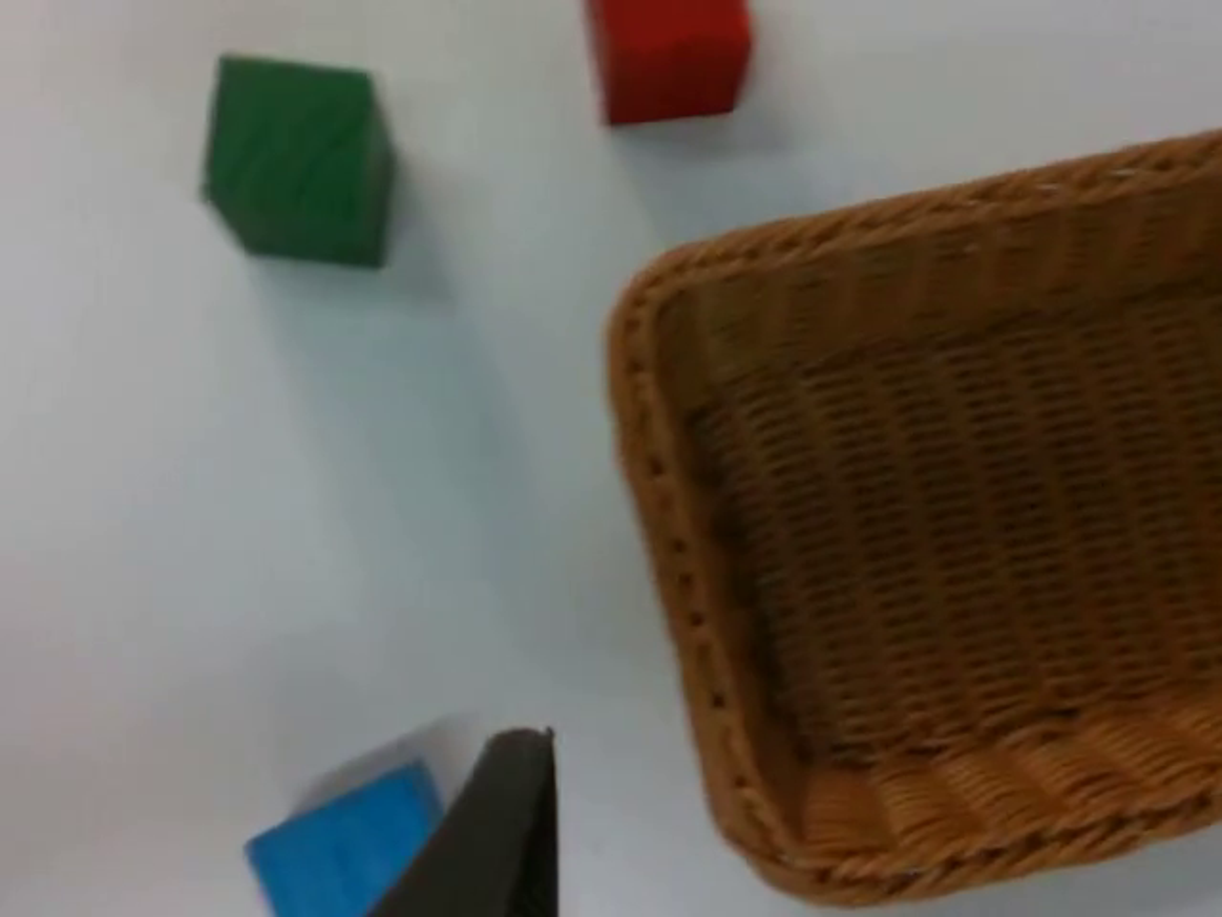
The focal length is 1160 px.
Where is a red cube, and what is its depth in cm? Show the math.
Position in the image: (673, 56)
Edge pixels: (598, 62), (747, 62)
Size in pixels = 747 − 598 = 149 px
Actual size ≈ 4.9 cm
Depth = focal length × actual size ÷ size in pixels = 1160 × 4.9 ÷ 149 = 38.1 cm
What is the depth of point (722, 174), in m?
0.419
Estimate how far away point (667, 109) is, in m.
0.412
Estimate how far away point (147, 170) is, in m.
0.407
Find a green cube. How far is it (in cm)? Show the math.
Position in the image: (298, 180)
Edge pixels: (290, 256), (311, 66)
Size in pixels = √((311 − 290)² + (256 − 66)²) = 191 px
Actual size ≈ 6.2 cm
Depth = focal length × actual size ÷ size in pixels = 1160 × 6.2 ÷ 191 = 37.7 cm
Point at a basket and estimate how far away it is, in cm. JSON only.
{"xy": [923, 419], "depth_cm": 39.6}
